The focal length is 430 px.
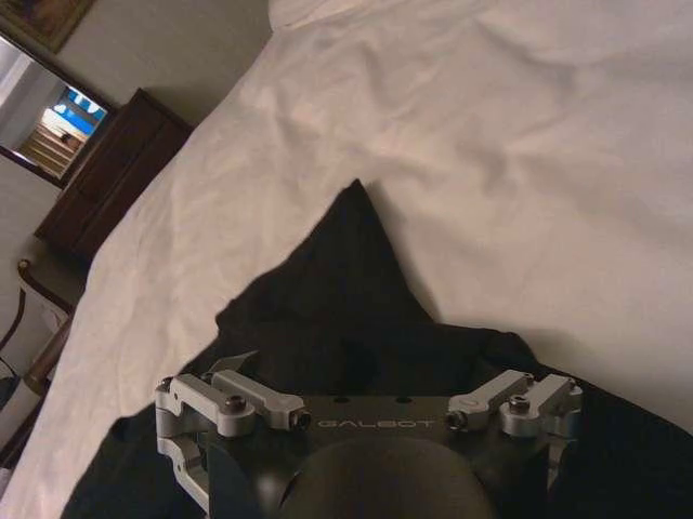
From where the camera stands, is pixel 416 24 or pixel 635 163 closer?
pixel 635 163

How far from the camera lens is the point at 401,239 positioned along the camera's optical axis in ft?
0.952

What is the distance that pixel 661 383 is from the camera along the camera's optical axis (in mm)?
147

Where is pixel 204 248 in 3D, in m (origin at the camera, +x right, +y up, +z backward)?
(-0.182, 0.020, -0.560)

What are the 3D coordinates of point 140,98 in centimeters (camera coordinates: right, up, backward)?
(-122.8, 100.2, -256.8)

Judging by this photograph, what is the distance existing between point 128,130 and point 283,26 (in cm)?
170.8

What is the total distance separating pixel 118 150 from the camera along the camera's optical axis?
2620 mm

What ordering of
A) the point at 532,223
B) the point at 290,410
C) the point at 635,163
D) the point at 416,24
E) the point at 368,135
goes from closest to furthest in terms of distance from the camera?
the point at 290,410
the point at 635,163
the point at 532,223
the point at 368,135
the point at 416,24

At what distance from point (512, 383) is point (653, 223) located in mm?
96

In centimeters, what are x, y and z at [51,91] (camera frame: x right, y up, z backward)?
(-191.0, 113.2, -276.7)

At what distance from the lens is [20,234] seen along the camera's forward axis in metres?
2.987

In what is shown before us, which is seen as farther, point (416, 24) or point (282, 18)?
point (282, 18)

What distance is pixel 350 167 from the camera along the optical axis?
409mm

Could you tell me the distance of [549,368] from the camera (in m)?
0.176

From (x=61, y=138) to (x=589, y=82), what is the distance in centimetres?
342.3

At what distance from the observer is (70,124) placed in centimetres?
286.3

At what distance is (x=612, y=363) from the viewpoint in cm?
16.0

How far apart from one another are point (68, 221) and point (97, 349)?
2.396 metres

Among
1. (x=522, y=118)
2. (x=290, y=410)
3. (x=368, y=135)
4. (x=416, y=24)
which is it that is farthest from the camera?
(x=416, y=24)

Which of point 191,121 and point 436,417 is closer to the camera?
point 436,417

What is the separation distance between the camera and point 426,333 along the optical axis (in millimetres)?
209

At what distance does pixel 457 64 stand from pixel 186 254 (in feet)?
1.436

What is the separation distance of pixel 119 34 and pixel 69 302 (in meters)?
1.803
